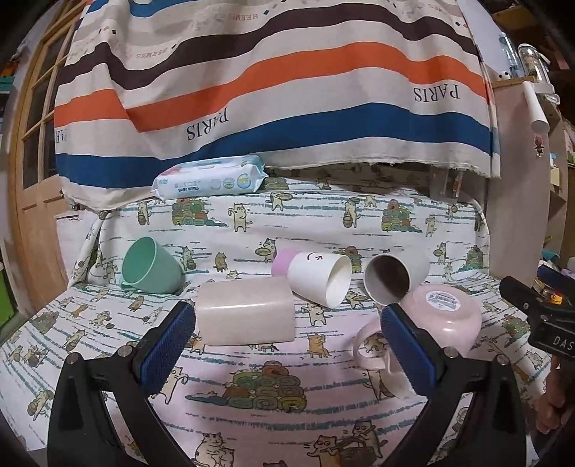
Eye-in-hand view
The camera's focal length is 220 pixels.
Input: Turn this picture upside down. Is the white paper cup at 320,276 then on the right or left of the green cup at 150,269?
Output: left
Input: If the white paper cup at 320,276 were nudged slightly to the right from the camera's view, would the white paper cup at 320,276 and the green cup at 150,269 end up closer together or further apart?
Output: further apart
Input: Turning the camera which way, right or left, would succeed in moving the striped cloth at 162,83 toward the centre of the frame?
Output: left
